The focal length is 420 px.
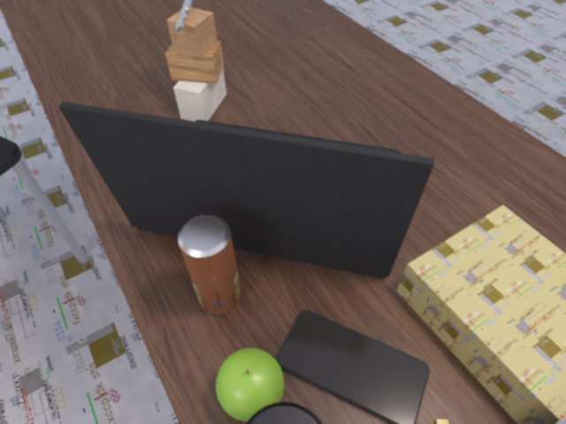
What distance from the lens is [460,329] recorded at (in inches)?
17.57

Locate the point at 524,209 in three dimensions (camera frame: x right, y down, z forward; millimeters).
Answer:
(352, -3, 611)

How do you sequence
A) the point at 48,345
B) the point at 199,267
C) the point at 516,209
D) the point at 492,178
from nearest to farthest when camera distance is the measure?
1. the point at 199,267
2. the point at 516,209
3. the point at 492,178
4. the point at 48,345

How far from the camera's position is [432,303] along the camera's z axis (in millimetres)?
471

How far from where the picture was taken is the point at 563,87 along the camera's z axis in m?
1.88

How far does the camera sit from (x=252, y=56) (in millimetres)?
881

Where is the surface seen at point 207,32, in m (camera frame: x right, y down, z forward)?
(-0.118, -0.282, 0.658)

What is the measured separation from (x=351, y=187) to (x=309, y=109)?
39.8 cm

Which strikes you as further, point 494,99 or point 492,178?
point 494,99

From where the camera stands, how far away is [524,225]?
512 mm

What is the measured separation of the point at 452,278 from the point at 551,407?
14.5 centimetres

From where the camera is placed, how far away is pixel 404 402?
1.436 feet

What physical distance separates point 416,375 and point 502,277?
0.14 metres

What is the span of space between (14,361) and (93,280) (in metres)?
0.28

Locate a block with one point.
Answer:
(195, 65)

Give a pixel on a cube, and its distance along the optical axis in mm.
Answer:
(194,33), 633 mm

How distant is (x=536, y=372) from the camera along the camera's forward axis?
40.1cm

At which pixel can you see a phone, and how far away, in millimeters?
[355, 367], 461 millimeters

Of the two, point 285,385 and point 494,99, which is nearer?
point 285,385

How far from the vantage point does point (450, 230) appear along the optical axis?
58.8 cm
